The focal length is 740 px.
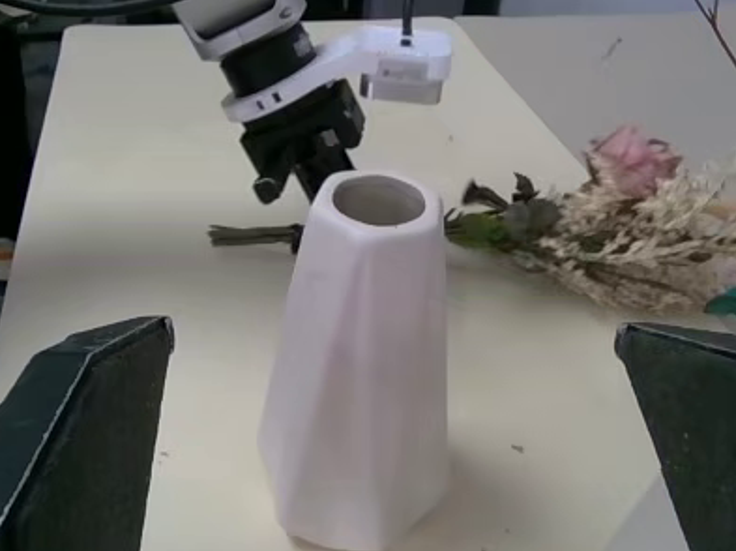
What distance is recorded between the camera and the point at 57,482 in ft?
0.207

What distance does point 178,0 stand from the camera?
1.065ft

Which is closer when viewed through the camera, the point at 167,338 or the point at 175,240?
the point at 167,338

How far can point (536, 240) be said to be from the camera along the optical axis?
1.343 ft

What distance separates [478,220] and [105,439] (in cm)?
37.1

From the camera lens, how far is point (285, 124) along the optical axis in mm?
389

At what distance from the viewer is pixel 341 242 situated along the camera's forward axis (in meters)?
0.232

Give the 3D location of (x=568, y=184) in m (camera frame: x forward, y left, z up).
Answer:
(0.546, -0.146, 0.067)

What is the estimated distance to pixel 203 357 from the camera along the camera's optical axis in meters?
0.378

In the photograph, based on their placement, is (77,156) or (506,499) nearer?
(506,499)

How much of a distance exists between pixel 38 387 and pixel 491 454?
294mm

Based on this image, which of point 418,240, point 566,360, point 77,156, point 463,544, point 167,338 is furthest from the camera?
point 77,156

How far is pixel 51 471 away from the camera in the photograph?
62 mm

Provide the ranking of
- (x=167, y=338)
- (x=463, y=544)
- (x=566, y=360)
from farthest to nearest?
(x=566, y=360), (x=463, y=544), (x=167, y=338)

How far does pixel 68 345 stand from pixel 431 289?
17.7cm

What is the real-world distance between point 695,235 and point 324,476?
254 millimetres

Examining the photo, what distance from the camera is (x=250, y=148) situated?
40.1 centimetres

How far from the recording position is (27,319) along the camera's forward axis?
389 millimetres

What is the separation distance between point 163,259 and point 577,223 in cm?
23.9

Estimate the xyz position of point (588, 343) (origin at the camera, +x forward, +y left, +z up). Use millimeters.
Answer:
(416, -122, -38)

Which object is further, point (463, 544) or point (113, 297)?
point (113, 297)

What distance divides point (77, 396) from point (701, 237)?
1.314 feet

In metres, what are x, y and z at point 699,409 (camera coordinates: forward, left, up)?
(0.086, -0.038, -0.015)
